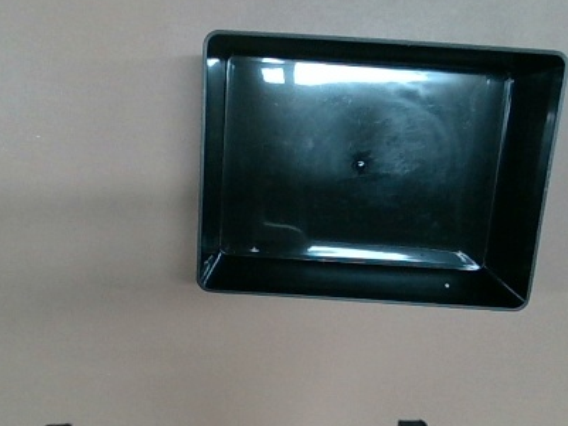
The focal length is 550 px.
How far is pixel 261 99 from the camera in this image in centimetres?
59.5

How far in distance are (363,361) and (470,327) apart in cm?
13.2

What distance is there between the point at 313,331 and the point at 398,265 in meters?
0.13

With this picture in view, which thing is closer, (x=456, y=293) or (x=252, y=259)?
(x=456, y=293)

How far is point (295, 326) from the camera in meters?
0.64

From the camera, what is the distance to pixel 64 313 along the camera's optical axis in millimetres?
640

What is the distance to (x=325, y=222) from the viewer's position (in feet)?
2.04

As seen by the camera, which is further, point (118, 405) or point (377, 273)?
point (118, 405)

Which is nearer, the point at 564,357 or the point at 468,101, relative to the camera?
the point at 468,101

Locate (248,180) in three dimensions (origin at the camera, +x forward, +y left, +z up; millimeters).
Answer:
(611, 40, 36)

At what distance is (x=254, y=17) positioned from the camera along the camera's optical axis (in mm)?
578

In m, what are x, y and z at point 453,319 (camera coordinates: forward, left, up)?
(0.639, -0.198, -0.124)

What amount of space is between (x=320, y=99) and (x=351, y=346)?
0.29 m

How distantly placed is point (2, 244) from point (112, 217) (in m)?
0.14

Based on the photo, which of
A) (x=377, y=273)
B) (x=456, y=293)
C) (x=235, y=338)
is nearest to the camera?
(x=456, y=293)

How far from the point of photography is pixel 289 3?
22.67 inches

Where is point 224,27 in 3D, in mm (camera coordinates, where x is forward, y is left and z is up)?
(580, 63, 194)

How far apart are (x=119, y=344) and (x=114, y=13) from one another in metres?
0.38

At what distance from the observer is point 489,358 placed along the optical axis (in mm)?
647

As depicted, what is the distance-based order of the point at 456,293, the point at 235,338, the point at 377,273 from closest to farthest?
the point at 456,293 < the point at 377,273 < the point at 235,338

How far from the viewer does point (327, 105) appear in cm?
59.6

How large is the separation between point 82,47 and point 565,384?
67.4 centimetres

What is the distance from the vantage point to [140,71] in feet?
1.93
